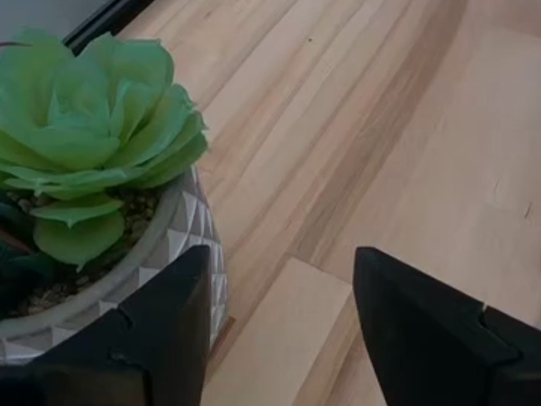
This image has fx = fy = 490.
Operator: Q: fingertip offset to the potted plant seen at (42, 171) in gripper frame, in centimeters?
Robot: 7.5 centimeters left, 0.7 centimeters up and 5.4 centimeters forward
